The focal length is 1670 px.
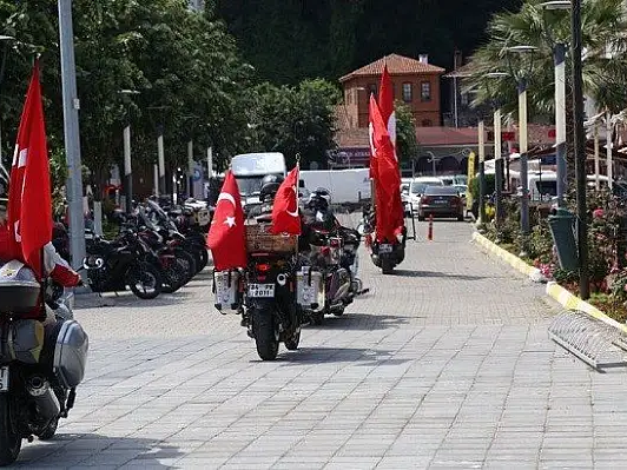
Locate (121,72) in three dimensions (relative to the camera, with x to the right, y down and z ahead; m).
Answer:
(-5.14, -4.37, 44.65)

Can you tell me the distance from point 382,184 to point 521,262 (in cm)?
642

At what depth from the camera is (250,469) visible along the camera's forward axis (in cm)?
987

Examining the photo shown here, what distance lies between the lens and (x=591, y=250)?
84.6 ft

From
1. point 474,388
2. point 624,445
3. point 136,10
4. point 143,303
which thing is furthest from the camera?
point 136,10

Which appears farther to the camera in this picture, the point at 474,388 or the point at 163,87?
the point at 163,87

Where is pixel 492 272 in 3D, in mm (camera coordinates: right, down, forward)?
(3738, 790, 34997)

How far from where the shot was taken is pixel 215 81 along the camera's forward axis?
65.7 m

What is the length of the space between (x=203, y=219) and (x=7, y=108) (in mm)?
5589

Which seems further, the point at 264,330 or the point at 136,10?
the point at 136,10

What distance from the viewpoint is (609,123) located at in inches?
1701

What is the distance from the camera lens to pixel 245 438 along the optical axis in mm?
11219

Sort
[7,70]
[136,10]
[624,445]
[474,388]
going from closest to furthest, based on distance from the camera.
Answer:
[624,445]
[474,388]
[7,70]
[136,10]

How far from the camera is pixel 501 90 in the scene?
166 feet

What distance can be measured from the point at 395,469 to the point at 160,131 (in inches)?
1952

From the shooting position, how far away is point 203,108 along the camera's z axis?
63798 millimetres

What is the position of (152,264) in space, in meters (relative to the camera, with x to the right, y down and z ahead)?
(-2.87, 0.53, 29.66)

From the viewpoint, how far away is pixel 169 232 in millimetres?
32820

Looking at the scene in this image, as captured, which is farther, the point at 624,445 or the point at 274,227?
the point at 274,227

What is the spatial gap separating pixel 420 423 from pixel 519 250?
27274 millimetres

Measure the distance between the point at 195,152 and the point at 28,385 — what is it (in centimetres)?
6448

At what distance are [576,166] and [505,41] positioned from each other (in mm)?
21724

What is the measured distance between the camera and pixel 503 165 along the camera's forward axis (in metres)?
57.9
